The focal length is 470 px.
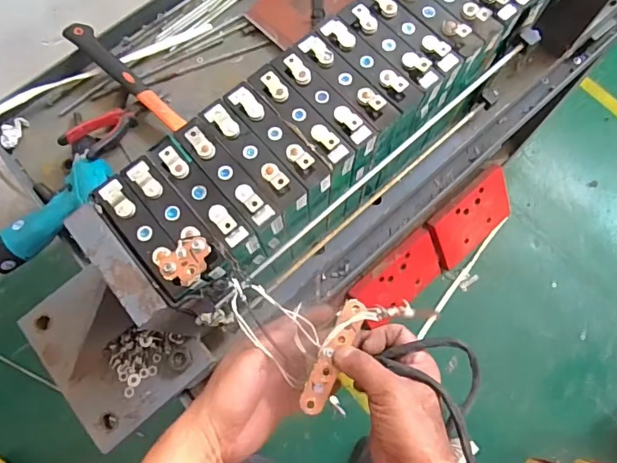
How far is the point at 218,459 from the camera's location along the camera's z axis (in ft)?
1.313

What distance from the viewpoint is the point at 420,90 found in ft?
1.536

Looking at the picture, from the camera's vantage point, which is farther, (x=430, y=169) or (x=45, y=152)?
(x=45, y=152)

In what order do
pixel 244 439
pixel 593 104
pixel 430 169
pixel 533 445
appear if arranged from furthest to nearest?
1. pixel 593 104
2. pixel 533 445
3. pixel 430 169
4. pixel 244 439

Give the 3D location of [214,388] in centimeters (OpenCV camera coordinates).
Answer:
(-8.1, 13.4, 41.0)

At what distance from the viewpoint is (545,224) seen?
1.425 meters

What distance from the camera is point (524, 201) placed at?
56.64 inches

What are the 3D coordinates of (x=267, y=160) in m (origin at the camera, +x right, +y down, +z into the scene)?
(-0.040, -0.069, 0.450)

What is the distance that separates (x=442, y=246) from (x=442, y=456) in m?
1.003

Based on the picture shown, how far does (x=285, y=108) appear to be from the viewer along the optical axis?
1.518 ft

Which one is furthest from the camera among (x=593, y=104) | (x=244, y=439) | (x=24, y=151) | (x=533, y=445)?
(x=593, y=104)

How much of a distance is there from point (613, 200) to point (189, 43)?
4.350 feet

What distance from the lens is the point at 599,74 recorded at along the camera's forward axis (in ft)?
5.065

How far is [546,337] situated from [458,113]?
0.926m

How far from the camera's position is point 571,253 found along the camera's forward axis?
1411mm

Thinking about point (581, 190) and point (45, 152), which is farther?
point (581, 190)

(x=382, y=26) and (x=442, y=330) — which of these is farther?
(x=442, y=330)

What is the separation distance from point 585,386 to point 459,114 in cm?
101.3

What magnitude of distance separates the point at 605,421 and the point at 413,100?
1.232 m

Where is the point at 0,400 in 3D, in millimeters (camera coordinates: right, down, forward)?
(-877, 480, 1363)

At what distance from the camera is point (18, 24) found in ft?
3.907

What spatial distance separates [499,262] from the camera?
1.404 meters

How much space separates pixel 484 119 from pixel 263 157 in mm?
399
